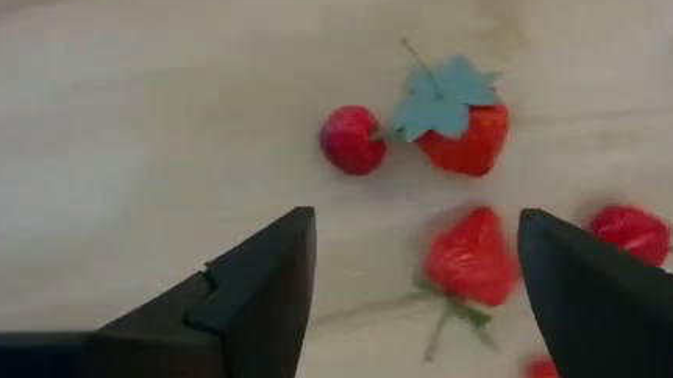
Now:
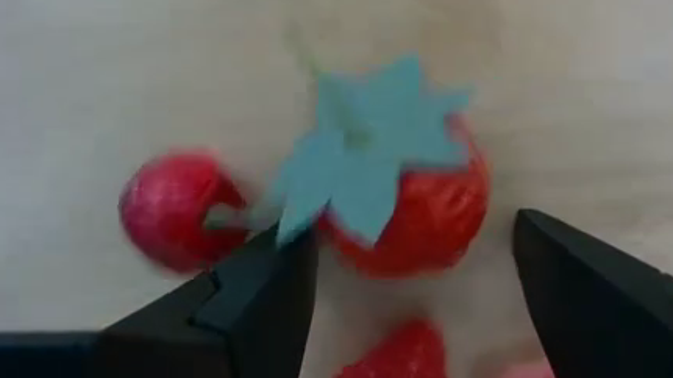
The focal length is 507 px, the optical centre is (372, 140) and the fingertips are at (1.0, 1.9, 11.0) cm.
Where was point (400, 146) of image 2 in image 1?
[462, 98]
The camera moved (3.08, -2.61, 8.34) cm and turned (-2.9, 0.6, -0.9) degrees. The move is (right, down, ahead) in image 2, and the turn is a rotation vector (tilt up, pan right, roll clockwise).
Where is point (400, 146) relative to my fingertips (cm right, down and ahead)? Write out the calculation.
In image 1: (462, 98)
Lens distortion: small
With the camera's turn undone = (462, 98) rotated by (2.9, -0.6, 0.9) degrees = (458, 74)
Disparity in y = 74 - 146 = -72 px
Pixels from centre = 74 - 140 = -66 px
Depth = (focal length × move down - pixels from centre × move ahead) / disparity = (507 × (-2.61) - (-66) × 8.34) / (-72) = (-1323.27 - (-550.44)) / (-72) = -772.83 / (-72) = 10.7 cm
Right of the camera = (x - centre x) × depth / focal length = (400 - 372) × 10.7 / 507 = 0.6 cm
Down from the camera = (y - centre y) × depth / focal length = (146 - 140) × 10.7 / 507 = 0.1 cm
From the fingertips = (right, down, depth) - fingertips = (0.6, 0.1, 10.7) - (1.0, 1.9, 11.0) = (-0.4, -1.8, -0.3) cm
Between the fingers? maybe
